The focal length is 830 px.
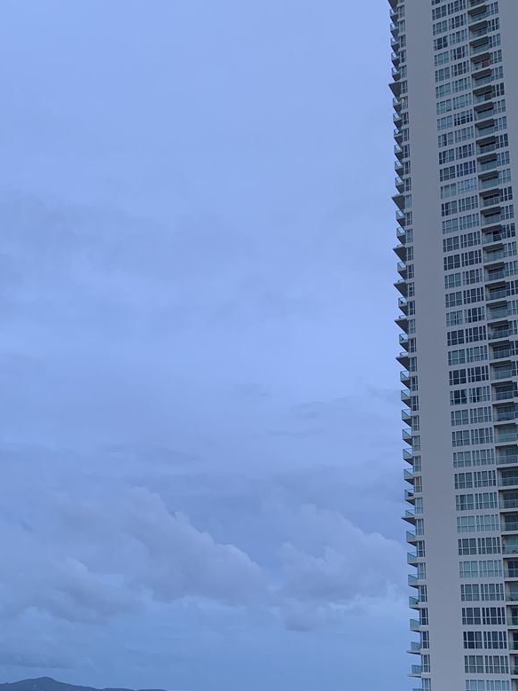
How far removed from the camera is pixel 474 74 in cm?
7510

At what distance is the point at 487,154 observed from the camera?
7221 cm

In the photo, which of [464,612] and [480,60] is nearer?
[464,612]

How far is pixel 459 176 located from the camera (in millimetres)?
72845

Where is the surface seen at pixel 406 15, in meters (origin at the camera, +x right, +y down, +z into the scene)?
(13.30, -29.83, 80.42)

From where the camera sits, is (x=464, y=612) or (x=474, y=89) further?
(x=474, y=89)

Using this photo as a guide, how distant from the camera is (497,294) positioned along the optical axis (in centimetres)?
6828

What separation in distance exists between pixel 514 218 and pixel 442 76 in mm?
15685

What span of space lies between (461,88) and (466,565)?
4064 cm

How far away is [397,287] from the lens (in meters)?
75.6

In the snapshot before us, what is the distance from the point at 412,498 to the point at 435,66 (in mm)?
38065

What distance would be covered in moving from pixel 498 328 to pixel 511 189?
1166 cm

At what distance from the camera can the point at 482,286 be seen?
6865 centimetres

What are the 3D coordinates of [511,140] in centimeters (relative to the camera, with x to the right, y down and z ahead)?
(2048, -1651, 7160)

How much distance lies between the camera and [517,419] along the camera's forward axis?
64.0 metres

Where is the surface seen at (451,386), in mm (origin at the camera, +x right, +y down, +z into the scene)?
(15227, 3370, 67196)

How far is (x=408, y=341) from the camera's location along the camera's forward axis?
71.6 meters

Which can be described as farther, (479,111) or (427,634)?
(479,111)

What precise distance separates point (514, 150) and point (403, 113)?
12.0m

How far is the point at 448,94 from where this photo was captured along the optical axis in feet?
248

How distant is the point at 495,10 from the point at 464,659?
5427 cm
